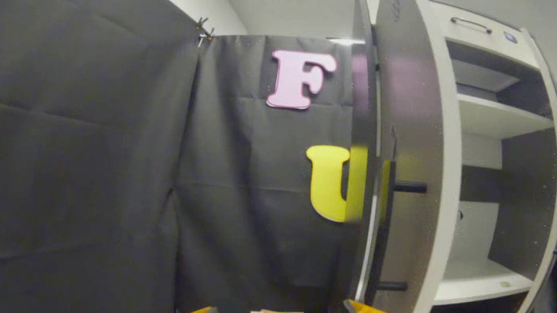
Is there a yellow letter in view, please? Yes, there is a yellow letter in view.
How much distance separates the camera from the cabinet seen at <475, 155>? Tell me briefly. The cabinet seen at <475, 155> sits about 60.5 cm away.
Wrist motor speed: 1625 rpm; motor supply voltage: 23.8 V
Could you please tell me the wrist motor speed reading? 1625 rpm.
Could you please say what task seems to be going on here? It may be opening or closing a cabinet door, though a single photo can't confirm it.
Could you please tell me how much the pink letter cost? Sorry, I can't tell its price.
